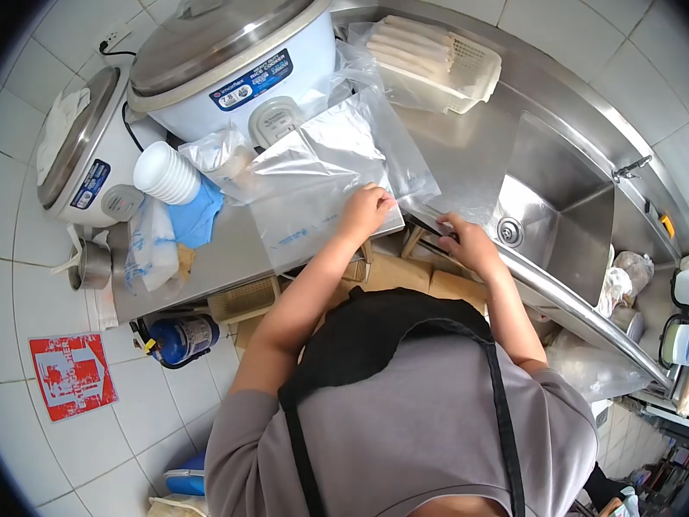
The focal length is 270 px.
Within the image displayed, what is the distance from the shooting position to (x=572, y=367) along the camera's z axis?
2.586 ft

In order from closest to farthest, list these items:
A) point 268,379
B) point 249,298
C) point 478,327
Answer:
point 478,327 → point 268,379 → point 249,298

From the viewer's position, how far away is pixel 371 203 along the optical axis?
16.59 inches

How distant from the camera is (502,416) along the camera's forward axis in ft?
0.539

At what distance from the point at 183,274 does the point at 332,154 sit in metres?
0.411

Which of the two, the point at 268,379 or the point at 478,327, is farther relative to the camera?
the point at 268,379

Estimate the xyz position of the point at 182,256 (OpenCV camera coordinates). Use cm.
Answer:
(-36.3, -0.6, 51.2)

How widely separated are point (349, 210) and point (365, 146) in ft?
0.474

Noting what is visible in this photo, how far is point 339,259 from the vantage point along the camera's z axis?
40.2 centimetres

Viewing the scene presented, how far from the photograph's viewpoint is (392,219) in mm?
483

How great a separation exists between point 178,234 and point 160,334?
1.269 ft

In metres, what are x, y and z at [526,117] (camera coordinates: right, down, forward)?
(0.532, -0.427, 0.561)

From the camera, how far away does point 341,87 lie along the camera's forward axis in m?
0.519

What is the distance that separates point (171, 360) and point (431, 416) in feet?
2.671

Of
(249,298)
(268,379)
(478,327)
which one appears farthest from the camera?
(249,298)

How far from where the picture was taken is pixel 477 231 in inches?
14.78

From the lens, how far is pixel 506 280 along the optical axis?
0.347m

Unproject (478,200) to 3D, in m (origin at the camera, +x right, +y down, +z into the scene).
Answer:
(0.292, -0.130, 0.516)

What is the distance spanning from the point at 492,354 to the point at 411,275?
1.105 meters

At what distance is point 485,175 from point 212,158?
558mm

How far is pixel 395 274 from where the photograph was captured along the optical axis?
51.12 inches
